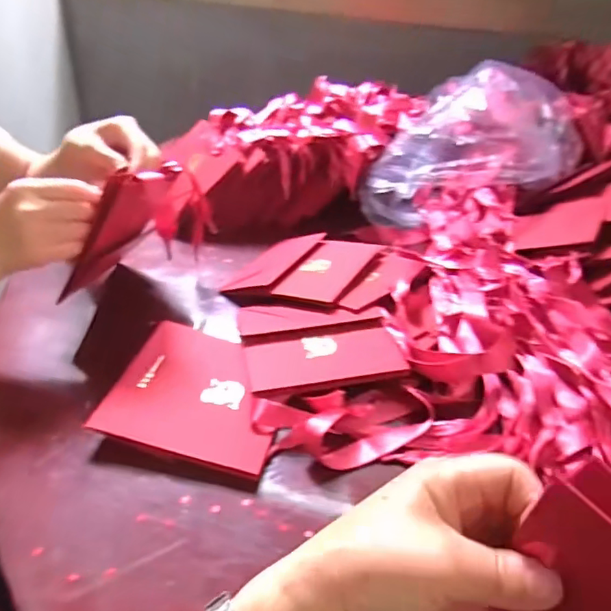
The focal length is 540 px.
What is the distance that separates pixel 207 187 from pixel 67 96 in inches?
37.42

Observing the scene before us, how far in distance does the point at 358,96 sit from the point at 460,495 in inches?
31.27

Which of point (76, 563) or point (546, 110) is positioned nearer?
point (76, 563)

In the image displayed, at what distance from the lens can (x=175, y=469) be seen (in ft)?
1.36

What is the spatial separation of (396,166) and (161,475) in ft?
1.58

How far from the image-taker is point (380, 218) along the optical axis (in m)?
0.77

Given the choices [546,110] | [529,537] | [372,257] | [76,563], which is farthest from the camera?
[546,110]

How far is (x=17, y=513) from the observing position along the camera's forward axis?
0.38 metres

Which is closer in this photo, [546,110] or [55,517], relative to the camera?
[55,517]

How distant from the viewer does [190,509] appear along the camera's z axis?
1.287 feet

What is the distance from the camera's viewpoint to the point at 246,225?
29.12 inches

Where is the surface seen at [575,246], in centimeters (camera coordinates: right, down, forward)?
(29.8, -6.5, 60.2)

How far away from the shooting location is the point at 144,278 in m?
0.62

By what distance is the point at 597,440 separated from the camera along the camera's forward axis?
430 millimetres

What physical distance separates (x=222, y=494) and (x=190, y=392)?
9.7 centimetres

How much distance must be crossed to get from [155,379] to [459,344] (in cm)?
28.5

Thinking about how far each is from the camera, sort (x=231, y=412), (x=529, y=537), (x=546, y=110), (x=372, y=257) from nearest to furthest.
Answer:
(x=529, y=537), (x=231, y=412), (x=372, y=257), (x=546, y=110)

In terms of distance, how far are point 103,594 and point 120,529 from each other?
0.144ft

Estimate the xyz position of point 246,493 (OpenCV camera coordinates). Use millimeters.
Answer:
(-44, 142, 411)

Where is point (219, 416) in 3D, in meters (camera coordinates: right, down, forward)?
(-0.071, 0.092, 0.452)

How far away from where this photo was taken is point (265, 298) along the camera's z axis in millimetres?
582

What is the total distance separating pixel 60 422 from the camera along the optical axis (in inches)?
17.61

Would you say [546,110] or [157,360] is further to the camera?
[546,110]
